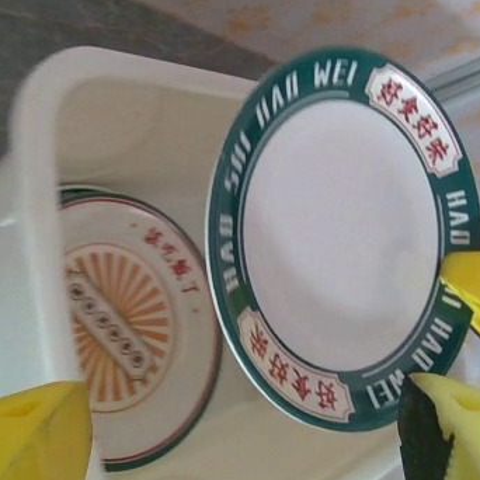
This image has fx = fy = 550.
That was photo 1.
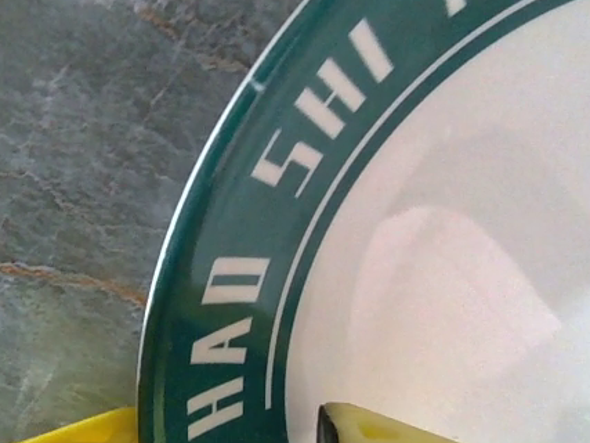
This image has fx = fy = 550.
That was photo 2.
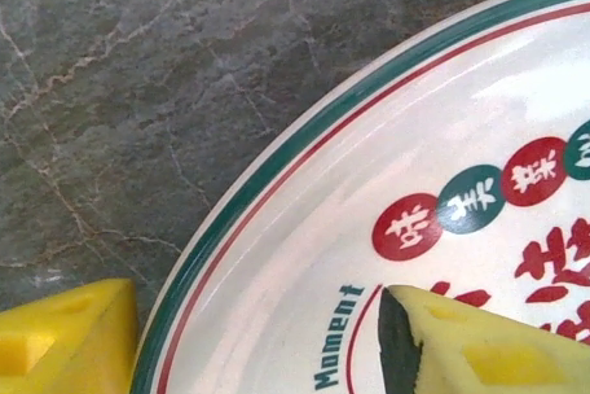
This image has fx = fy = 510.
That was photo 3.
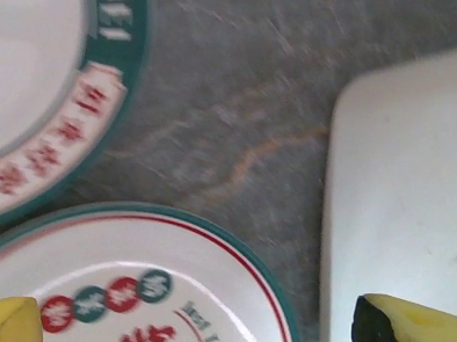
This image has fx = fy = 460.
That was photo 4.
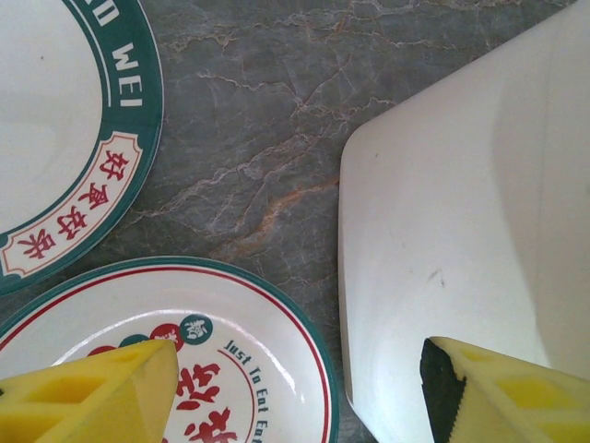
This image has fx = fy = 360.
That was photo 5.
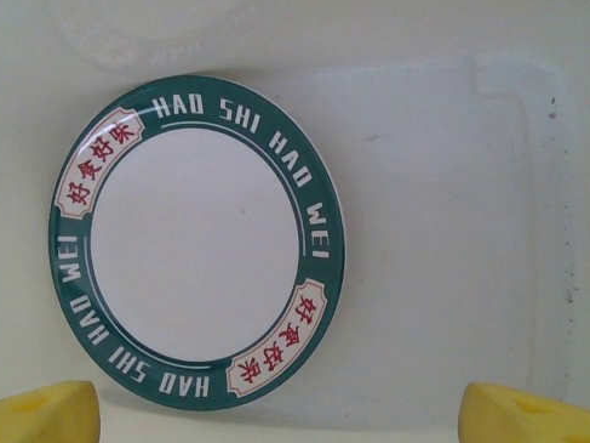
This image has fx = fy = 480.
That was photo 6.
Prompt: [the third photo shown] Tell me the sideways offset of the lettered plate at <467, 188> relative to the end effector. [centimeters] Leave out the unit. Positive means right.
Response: +4.1

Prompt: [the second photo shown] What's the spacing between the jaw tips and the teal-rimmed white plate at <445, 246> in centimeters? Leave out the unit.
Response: 4.9

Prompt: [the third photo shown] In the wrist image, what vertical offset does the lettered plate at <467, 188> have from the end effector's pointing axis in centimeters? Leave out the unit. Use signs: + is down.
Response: -1.7

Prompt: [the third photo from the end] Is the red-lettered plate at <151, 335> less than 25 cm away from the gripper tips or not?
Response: yes

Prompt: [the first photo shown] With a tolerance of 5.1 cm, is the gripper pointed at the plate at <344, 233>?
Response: no

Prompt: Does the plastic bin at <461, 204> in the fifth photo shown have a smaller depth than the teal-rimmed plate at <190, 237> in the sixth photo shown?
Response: yes

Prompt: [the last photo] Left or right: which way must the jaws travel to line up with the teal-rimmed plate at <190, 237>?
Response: left

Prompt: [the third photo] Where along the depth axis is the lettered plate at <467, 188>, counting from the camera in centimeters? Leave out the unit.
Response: 10.1

